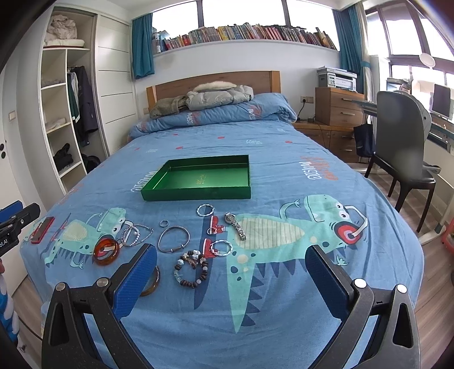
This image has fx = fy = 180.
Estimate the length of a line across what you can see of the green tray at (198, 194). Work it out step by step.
True span ≈ 31.2 cm
Opposite edges: (148, 180), (250, 176)
Span in pixels = √((250 − 148)² + (180 − 176)²) = 102 px
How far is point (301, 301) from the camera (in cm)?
20.8
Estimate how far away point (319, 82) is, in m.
1.574
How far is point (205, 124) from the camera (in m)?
1.434
